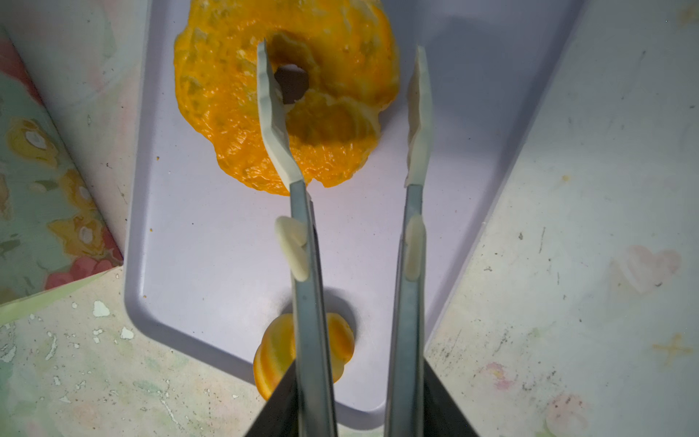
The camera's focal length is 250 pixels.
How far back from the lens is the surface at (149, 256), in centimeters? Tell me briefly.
In this image, the depth of the surface at (149, 256) is roughly 22.9cm.
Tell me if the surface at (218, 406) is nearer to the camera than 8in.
No
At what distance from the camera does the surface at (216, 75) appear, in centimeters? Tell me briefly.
The surface at (216, 75) lies at roughly 13.4cm from the camera.
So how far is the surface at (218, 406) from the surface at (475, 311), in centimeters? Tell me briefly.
From the surface at (218, 406) to the surface at (475, 311) it is 27.4cm.
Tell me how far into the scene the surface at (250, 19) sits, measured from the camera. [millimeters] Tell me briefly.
The depth of the surface at (250, 19) is 126mm.
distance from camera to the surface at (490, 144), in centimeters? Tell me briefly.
Looking through the camera, the surface at (490, 144) is about 17.1cm away.
